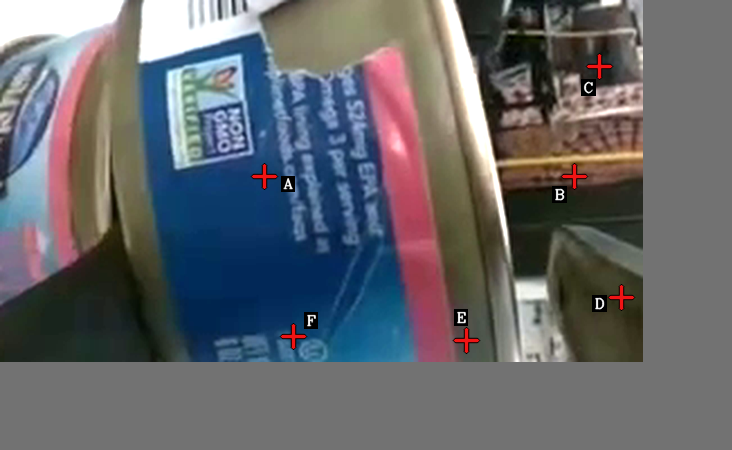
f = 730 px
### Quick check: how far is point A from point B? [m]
6.316

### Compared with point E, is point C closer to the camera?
No.

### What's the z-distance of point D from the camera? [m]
0.092

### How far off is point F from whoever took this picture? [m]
0.096

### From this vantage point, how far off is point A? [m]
0.091

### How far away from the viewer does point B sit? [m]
6.047

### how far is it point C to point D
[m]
4.891

